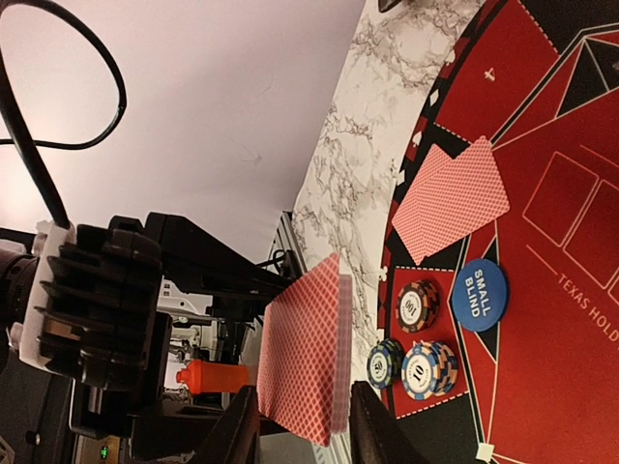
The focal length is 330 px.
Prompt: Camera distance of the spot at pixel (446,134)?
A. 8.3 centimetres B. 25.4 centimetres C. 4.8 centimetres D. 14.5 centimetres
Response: B

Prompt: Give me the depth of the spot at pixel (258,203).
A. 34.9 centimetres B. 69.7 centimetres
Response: B

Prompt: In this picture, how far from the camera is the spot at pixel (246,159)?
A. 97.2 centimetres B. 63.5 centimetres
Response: B

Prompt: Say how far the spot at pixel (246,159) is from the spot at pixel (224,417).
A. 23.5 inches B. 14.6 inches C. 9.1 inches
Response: A

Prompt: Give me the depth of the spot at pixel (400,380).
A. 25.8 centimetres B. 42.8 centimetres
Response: A

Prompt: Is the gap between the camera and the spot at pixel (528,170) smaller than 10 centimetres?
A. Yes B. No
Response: B

